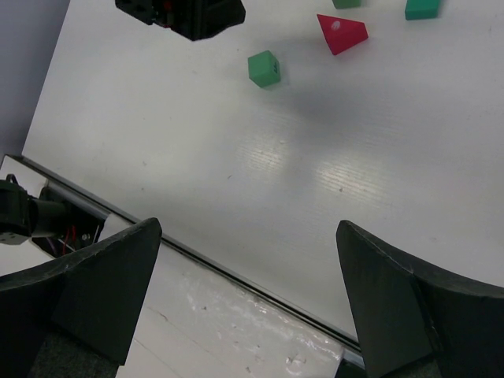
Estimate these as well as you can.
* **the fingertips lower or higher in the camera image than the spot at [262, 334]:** higher
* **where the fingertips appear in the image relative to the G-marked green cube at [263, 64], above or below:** below
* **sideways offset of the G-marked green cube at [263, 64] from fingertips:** 0.9 cm to the right
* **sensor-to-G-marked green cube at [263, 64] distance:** 36.9 cm
